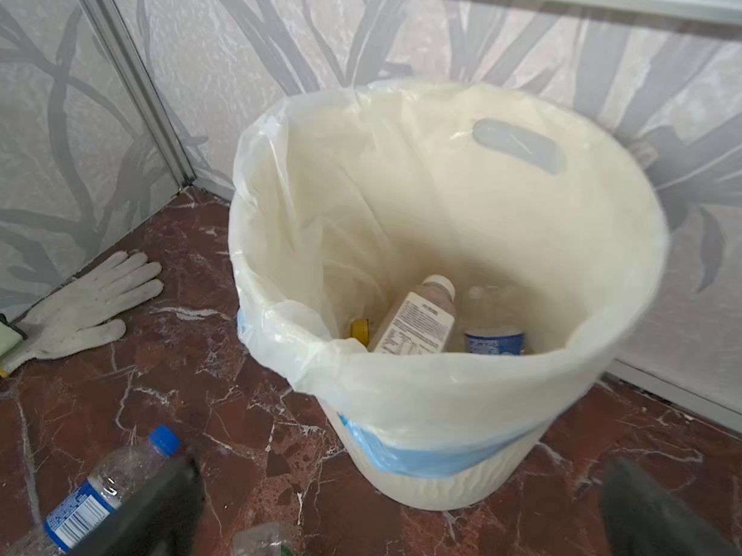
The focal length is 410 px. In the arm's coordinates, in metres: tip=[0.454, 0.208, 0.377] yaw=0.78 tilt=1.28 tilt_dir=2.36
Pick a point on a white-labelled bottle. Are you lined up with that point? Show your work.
White-labelled bottle: at (417, 319)
Where the gripper would land, going straight down: below the image
Gap right in the image ≈ 0.013 m
Gap up in the image ≈ 0.197 m
Image right, in the arm's axes = (cos(yaw), sin(yaw)) = (cos(0.78), sin(0.78)) = (0.711, 0.703)
Image up, in the arm's axes = (-sin(yaw), cos(yaw)) = (-0.703, 0.711)
Move = gap right × image right + gap up × image up = 0.013 × (0.711, 0.703) + 0.197 × (-0.703, 0.711) = (-0.129, 0.149) m
New position = tip + move = (0.454, 0.208) + (-0.129, 0.149) = (0.325, 0.357) m
Distance to move = √((-0.129)² + 0.149²) = 0.197 m
Lined up (within 0.02 m)? 0.197 ≥ 0.02, so no
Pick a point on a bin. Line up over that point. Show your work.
Bin: at (457, 375)
Where the gripper would land, going straight down: below the image
Gap right in the image ≈ 0.025 m
Gap up in the image ≈ 0.057 m
Image right, in the arm's axes = (cos(yaw), sin(yaw)) = (cos(0.78), sin(0.78)) = (0.711, 0.703)
Image up, in the arm's axes = (-sin(yaw), cos(yaw)) = (-0.703, 0.711)
Move = gap right × image right + gap up × image up = 0.025 × (0.711, 0.703) + 0.057 × (-0.703, 0.711) = (-0.022, 0.058) m
New position = tip + move = (0.454, 0.208) + (-0.022, 0.058) = (0.432, 0.266) m
Distance to move = √((-0.022)² + 0.058²) = 0.062 m
Lined up already (within 0.02 m)? 0.062 ≥ 0.02, so no
